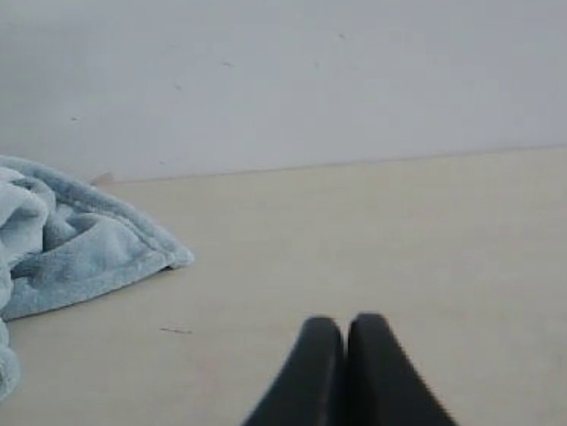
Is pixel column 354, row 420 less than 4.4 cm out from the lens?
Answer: no
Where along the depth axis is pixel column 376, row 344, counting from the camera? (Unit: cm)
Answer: 10.6 cm
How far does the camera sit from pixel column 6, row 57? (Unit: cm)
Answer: 67.5 cm
